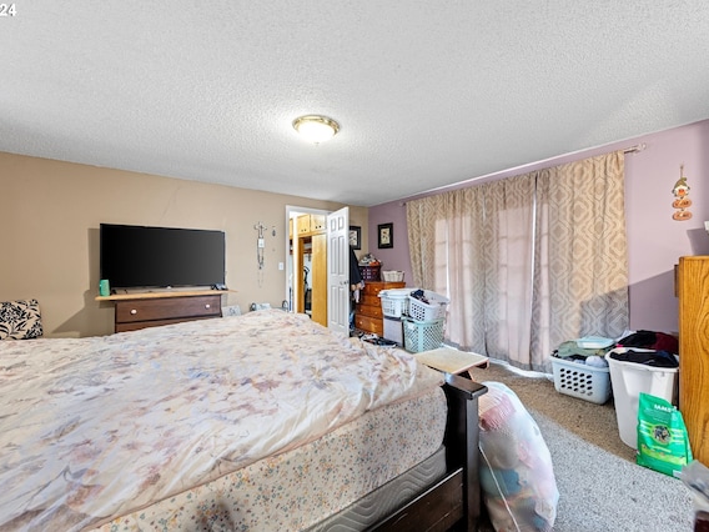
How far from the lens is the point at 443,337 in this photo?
13.8 ft

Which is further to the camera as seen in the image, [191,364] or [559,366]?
[559,366]

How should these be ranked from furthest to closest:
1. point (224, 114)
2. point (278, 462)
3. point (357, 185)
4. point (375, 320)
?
point (375, 320)
point (357, 185)
point (224, 114)
point (278, 462)

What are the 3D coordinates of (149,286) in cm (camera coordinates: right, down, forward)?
(-236, 24, 341)

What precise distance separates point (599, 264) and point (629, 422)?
143 cm

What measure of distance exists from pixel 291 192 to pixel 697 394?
14.7 feet

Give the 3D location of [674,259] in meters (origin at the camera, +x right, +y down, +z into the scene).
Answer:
(2.66, -0.06, 2.38)

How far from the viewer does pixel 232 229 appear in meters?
4.09

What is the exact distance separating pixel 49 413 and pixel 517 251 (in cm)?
379

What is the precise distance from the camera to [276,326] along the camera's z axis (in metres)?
2.20

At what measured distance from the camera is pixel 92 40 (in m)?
1.44

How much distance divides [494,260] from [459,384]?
8.70 feet

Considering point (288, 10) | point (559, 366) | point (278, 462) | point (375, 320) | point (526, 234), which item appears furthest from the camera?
point (375, 320)

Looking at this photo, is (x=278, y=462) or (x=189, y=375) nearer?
(x=278, y=462)

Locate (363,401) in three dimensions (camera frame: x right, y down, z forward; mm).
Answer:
(34, 477, 1031)

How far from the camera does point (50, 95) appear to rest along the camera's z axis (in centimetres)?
190

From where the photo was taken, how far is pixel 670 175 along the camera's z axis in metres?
2.39

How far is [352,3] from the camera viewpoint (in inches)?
48.2

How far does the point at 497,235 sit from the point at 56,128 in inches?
170

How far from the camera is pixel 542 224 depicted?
3152 millimetres

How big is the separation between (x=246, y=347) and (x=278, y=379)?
1.85ft

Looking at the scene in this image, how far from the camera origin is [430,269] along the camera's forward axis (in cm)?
438

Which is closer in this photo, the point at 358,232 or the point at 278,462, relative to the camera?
the point at 278,462
